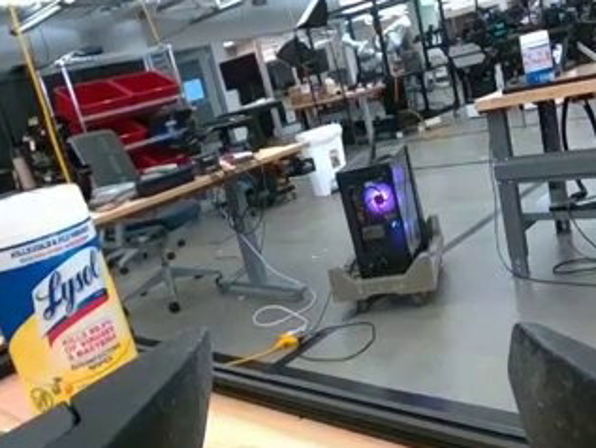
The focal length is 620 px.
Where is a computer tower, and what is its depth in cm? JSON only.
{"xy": [378, 191], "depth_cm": 250.8}
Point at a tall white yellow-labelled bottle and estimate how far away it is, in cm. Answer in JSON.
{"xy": [31, 238], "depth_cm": 50.3}
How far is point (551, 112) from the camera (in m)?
2.426
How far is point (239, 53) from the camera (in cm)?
494.4
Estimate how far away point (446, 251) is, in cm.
313.2
